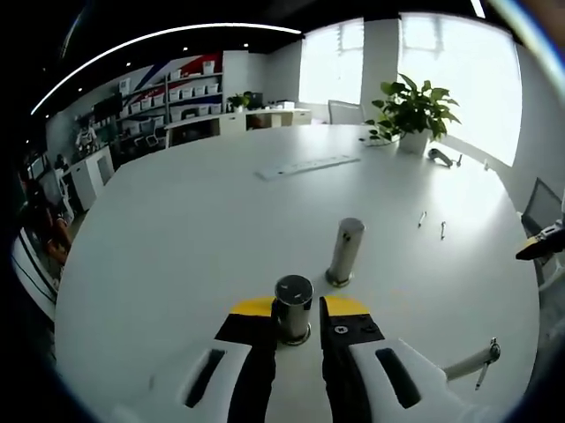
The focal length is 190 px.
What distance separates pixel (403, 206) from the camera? 28.6 cm
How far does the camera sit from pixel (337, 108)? 141.8 cm
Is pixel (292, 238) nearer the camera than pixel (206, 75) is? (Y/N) Y
